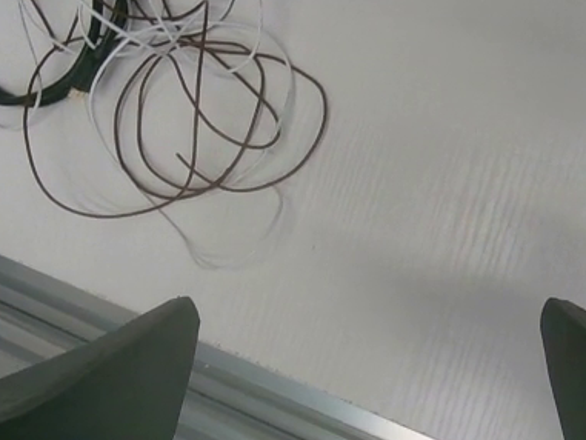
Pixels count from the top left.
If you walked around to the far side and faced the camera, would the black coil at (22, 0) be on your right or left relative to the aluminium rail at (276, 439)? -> Right
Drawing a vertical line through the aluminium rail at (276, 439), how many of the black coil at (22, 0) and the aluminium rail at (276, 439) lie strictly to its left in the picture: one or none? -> One
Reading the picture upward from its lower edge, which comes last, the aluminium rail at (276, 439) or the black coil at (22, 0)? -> The black coil
